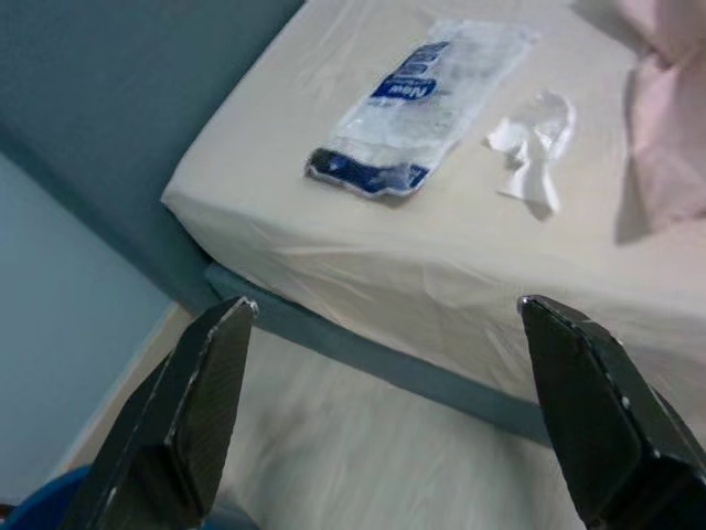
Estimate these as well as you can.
In the comparison between the point at <429, 75> and the point at <429, 452>, the closer to the camera is the point at <429, 75>.
The camera sees the point at <137, 310> at a depth of 82.4 centimetres.
The direct distance between the point at <429, 452> and the point at <429, 75> works out to 58.6 centimetres.
The distance from the camera to the point at <599, 110> comes out to 47.4 centimetres.
Along the optical axis, the point at <399, 27> lies beyond the point at <494, 335> by 25.2 centimetres.
